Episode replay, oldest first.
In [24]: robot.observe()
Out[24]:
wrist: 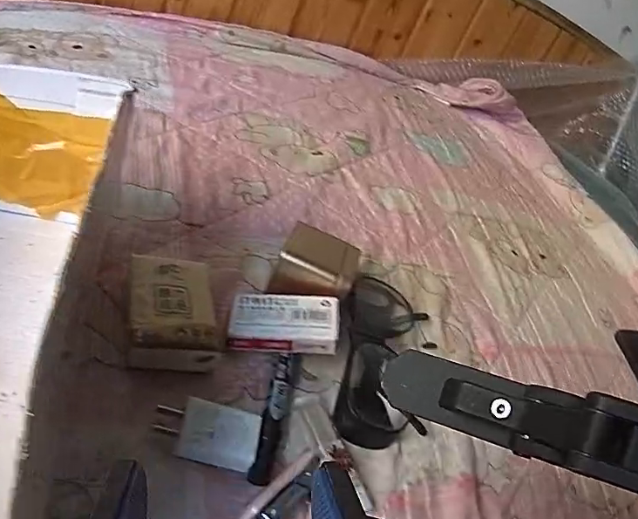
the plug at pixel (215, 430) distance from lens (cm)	27
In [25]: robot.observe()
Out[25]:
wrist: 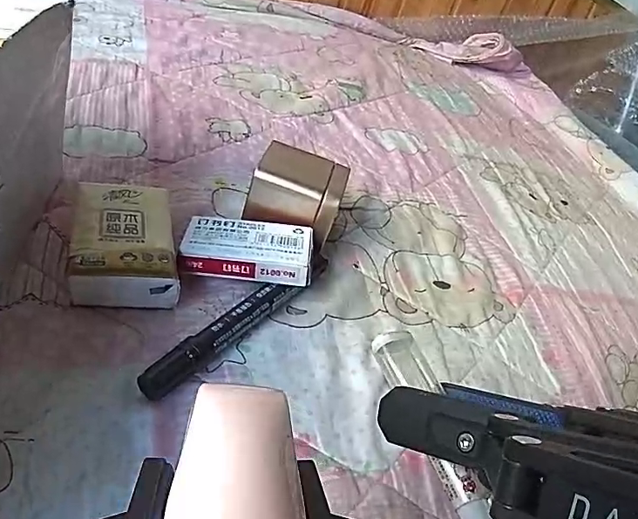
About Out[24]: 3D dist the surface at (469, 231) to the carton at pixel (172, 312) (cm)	35
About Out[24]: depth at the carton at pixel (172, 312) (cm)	30
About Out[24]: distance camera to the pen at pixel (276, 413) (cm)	30
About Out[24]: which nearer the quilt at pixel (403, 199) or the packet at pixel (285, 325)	packet
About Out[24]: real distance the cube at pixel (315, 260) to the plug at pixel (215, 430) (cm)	13
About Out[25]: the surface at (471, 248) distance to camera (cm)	38
